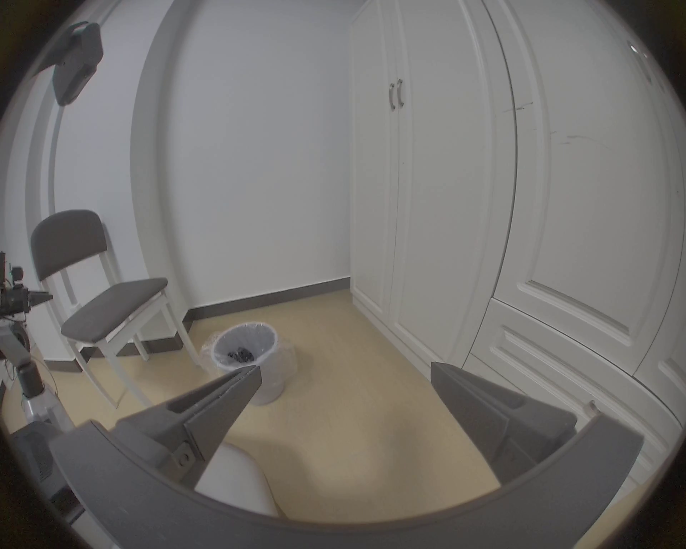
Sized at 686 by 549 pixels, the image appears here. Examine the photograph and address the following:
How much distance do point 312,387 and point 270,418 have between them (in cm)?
19.7

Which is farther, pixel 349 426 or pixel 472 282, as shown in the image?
pixel 349 426

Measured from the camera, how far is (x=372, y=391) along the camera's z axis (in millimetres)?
630

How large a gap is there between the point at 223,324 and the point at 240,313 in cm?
13.5

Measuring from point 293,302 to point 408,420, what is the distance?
3.192 feet

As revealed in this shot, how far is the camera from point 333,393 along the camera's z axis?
0.628 metres

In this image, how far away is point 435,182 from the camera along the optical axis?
474mm

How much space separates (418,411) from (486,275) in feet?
1.682

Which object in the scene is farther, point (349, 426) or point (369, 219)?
point (369, 219)

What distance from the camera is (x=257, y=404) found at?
54.8 cm

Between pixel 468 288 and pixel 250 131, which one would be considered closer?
pixel 468 288

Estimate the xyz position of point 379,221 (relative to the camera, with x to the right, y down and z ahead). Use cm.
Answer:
(15.7, -22.9, 76.4)

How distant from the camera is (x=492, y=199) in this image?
1.101ft

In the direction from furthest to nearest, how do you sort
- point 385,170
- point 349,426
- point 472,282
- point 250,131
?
point 250,131 > point 385,170 > point 349,426 > point 472,282

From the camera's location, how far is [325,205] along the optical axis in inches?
44.77

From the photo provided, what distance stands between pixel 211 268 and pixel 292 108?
1.062 meters

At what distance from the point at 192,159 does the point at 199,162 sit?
1.72 inches

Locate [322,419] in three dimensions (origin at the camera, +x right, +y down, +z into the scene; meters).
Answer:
(-0.071, 0.490, 0.527)

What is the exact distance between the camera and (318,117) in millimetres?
905

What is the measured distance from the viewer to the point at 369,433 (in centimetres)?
47.8

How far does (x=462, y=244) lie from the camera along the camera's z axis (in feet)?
1.449

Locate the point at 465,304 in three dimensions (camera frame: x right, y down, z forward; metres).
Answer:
(0.344, 0.083, 0.462)

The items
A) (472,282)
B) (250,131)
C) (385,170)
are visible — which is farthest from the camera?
(250,131)
